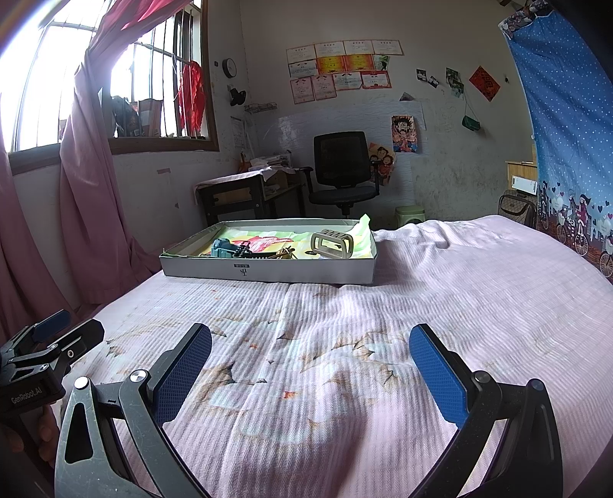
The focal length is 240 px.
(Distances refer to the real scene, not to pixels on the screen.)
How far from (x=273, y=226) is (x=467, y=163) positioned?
228.2 centimetres

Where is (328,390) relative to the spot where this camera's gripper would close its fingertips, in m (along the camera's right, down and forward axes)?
(0.013, 0.053, 0.013)

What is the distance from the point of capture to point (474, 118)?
5.302 ft

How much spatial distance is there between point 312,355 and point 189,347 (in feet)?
0.432

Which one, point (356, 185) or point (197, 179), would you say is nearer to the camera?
point (197, 179)

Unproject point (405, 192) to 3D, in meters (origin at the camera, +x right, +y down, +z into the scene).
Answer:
(0.935, -0.636, 2.073)

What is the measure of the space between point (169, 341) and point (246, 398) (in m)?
0.105

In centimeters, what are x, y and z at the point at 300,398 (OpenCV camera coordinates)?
(-0.5, 9.5, 14.0)

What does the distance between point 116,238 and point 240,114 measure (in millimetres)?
1669

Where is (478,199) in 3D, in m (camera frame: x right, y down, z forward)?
(1.777, -0.625, 1.926)

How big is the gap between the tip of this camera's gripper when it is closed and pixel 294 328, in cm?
11.5

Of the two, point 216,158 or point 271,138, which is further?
point 271,138

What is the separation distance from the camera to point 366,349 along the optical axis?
185 millimetres

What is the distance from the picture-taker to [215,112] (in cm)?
134.3

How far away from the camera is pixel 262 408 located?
0.129m

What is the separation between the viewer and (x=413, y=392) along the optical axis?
0.426ft

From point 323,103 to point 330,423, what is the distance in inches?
92.86

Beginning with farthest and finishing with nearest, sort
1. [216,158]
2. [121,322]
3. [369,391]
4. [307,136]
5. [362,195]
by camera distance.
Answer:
1. [307,136]
2. [362,195]
3. [216,158]
4. [121,322]
5. [369,391]

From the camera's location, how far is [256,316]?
0.250m

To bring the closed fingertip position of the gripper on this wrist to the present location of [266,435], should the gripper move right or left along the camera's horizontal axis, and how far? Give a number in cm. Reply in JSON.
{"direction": "left", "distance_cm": 2.5}

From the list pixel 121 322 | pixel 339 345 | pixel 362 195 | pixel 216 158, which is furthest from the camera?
pixel 362 195

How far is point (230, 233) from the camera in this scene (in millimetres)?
549

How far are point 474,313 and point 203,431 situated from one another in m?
0.283

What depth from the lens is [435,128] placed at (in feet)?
5.807

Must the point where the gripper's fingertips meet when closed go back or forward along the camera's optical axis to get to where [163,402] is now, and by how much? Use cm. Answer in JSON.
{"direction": "back", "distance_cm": 7.1}

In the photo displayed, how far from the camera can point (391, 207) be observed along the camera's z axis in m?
2.144

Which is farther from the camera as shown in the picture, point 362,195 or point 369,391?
point 362,195
